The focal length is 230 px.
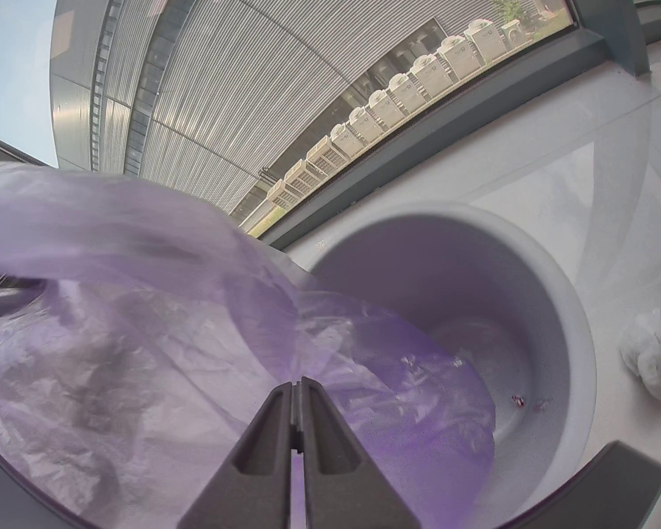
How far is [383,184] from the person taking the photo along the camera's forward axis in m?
0.537

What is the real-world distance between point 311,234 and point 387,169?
306mm

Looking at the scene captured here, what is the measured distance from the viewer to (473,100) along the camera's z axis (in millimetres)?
357

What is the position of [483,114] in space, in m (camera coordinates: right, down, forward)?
(0.302, -0.285, 0.357)

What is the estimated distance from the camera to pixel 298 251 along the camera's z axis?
73.0 cm

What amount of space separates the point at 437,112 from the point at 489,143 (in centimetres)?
13.1

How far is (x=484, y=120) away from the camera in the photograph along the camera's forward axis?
36.5 centimetres

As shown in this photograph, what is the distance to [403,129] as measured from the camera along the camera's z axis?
486 millimetres

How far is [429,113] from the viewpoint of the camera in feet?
1.450

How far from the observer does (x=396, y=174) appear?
0.504 m

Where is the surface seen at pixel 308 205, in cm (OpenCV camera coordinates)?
(-6.6, -18.0, 68.9)

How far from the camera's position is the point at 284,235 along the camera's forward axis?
0.739 m

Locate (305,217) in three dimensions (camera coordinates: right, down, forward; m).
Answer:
(-0.072, -0.138, 0.669)

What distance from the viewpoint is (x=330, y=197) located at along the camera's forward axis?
0.605m
